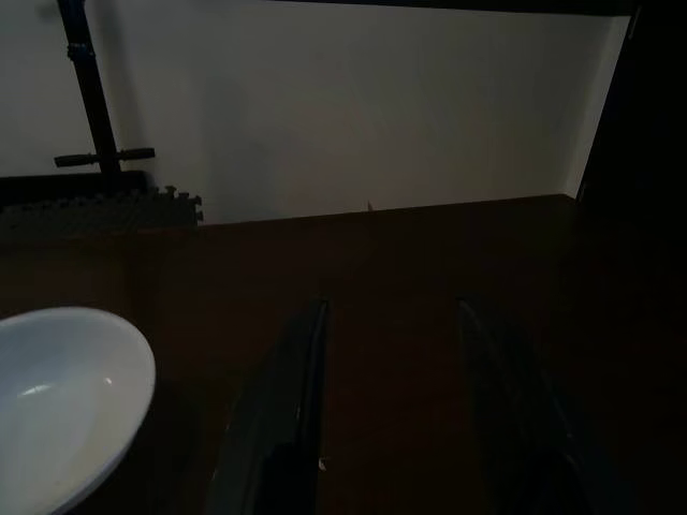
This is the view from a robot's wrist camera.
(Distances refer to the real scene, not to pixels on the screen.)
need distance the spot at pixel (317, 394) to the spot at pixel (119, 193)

Between the spot at pixel (317, 394) and the spot at pixel (119, 193), the distance is 51.1 inches.

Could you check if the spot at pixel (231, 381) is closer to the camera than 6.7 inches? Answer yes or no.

No

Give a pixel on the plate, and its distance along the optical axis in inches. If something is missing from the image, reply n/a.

(53, 396), 11.6 inches

